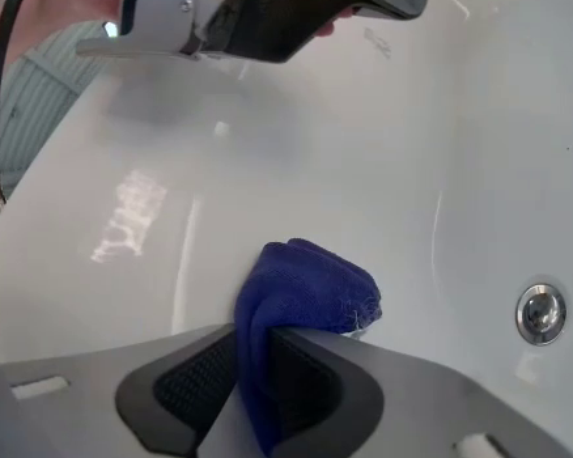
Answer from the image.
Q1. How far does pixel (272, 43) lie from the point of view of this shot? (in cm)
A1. 9.7cm from the camera.

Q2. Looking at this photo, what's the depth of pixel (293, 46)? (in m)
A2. It's about 0.099m away.

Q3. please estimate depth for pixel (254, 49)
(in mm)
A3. Its depth is about 98mm.

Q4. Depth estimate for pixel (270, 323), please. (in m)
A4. It's about 0.101m away.

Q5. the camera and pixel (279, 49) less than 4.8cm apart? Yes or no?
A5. no

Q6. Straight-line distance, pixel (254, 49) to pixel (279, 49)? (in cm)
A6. Close to 1.6cm.

